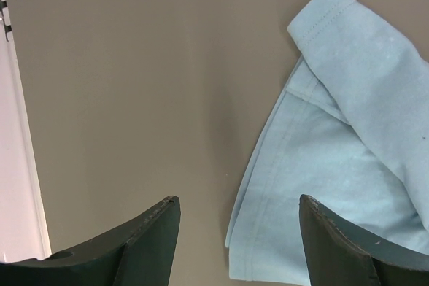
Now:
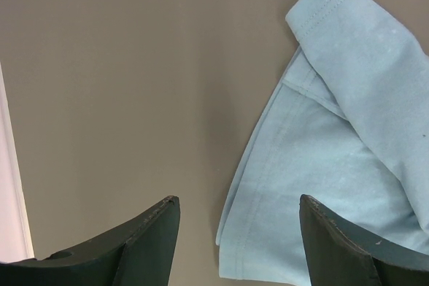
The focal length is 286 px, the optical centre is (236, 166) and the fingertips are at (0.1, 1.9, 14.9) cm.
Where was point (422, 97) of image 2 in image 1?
[420, 101]
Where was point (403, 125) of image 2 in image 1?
[403, 128]
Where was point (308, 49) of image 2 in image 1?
[309, 57]
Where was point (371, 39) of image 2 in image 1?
[370, 46]
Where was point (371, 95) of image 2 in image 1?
[372, 100]
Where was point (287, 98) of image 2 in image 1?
[290, 104]
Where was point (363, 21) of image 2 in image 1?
[362, 30]
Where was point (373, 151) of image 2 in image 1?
[376, 154]
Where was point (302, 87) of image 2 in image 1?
[305, 94]
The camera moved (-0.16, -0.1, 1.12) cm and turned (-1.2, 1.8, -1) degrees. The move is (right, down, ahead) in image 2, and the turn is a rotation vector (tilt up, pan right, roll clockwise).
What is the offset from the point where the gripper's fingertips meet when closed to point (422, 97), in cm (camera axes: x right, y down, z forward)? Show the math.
Same point in image 1: (420, 101)
Lens distortion: small
Corrected for the turn = (420, 101) rotated by (1.2, -1.8, 1) degrees = (410, 99)
Shift in x = 410 − 422 = -12 px
Pixels from centre = 410 − 236 = 174 px
Depth = (focal length × move right − pixels from centre × move ahead) / shift = (286 × (-0.16) − 174 × 1.12) / (-12) = (-45.76 − 194.88) / (-12) = -240.64 / (-12) = 20.1 cm
Right of the camera = (x − centre x) × depth / focal length = (422 − 236) × 20.1 / 286 = 13.1 cm
Down from the camera = (y − centre y) × depth / focal length = (97 − 166) × 20.1 / 286 = -4.8 cm
Offset = (right, down, depth) − fingertips = (13.1, -4.8, 20.1) − (0.1, 1.9, 14.9) = (13.0, -6.7, 5.2) cm
Is that point where the fingertips would close? no
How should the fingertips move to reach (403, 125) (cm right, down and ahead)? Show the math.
Same point in image 1: (403, 128)
Lens distortion: small
Corrected for the turn = (403, 128) rotated by (1.2, -1.8, 1) degrees = (392, 125)
Shift in x = 392 − 403 = -11 px
Pixels from centre = 392 − 236 = 156 px
Depth = (focal length × move right − pixels from centre × move ahead) / shift = (286 × (-0.16) − 156 × 1.12) / (-11) = (-45.76 − 174.72) / (-11) = -220.48 / (-11) = 20.0 cm
Right of the camera ≈ 11.8 cm
Down from the camera ≈ -2.9 cm
Offset = (right, down, depth) − fingertips = (11.8, -2.9, 20.0) − (0.1, 1.9, 14.9) = (11.7, -4.8, 5.1) cm
Is that point where the fingertips would close? no
